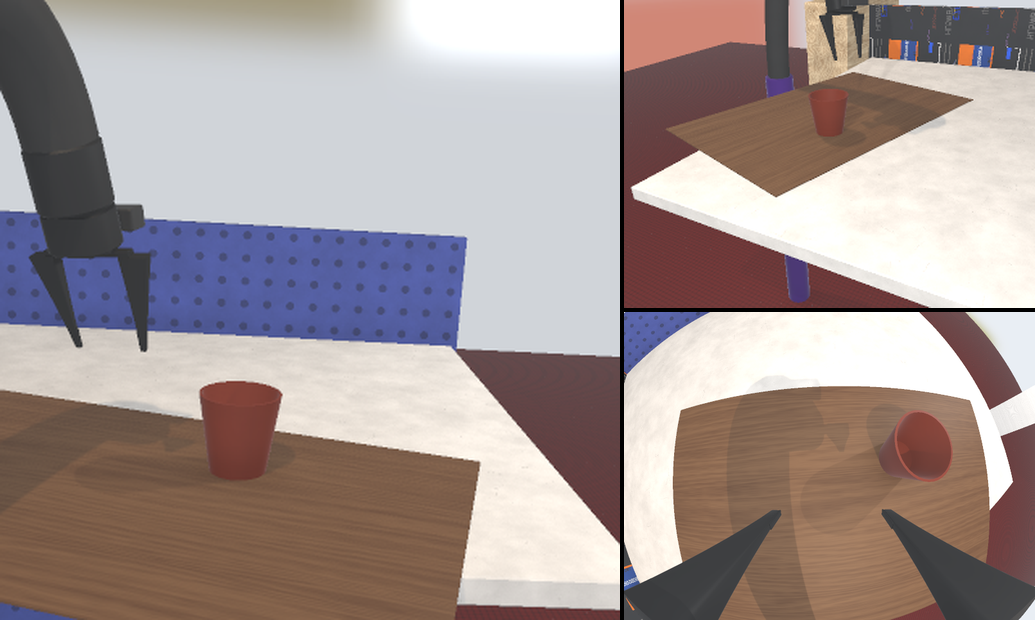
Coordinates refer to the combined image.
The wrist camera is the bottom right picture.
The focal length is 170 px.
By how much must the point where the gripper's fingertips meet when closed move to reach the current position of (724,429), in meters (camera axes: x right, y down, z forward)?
(-0.181, -0.095, 0.137)

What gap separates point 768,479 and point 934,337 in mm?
572

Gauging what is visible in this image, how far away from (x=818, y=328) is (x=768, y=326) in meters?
0.12

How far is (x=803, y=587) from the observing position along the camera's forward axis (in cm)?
22.7

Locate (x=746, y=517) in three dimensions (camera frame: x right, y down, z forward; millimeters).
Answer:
(-128, 80, 237)

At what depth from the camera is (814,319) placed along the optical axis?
0.31 metres

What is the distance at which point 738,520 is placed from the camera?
0.23m

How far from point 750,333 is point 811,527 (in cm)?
43.9

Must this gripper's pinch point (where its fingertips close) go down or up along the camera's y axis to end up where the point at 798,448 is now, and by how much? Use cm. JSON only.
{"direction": "up", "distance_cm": 6.0}

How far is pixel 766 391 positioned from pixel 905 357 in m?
0.31

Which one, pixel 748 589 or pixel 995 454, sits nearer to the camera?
pixel 748 589

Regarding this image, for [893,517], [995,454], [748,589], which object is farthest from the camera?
[995,454]

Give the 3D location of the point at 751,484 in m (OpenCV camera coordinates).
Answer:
(-0.119, 0.029, 0.245)

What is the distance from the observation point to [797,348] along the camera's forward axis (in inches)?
11.45

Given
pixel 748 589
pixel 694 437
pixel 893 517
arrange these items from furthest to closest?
pixel 694 437
pixel 748 589
pixel 893 517

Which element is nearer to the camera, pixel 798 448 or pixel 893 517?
pixel 893 517

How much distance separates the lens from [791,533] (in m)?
0.24

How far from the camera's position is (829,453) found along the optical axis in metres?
0.26

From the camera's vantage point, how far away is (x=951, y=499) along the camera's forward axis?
0.27 meters

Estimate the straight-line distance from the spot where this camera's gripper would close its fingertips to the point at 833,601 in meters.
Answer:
0.22

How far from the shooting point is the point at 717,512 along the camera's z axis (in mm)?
233

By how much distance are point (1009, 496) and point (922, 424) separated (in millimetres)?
2489

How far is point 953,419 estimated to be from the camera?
294 mm

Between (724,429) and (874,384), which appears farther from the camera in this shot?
(874,384)

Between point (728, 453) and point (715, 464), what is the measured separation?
0.100 ft

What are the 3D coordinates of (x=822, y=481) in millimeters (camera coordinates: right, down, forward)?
(-11, 22, 255)

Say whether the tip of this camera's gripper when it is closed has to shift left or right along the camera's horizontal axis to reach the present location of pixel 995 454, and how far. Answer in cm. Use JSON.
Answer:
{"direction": "right", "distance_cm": 42.7}
